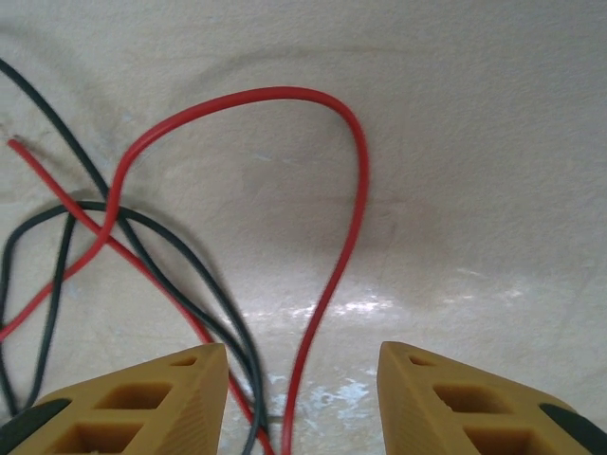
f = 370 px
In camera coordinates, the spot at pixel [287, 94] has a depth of 113mm.
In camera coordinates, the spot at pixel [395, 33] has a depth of 104mm.
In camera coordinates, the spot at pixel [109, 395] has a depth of 67mm.
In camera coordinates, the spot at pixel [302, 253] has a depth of 127mm.
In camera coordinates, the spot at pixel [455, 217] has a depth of 114mm.
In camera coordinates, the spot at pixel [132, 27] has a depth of 117mm.
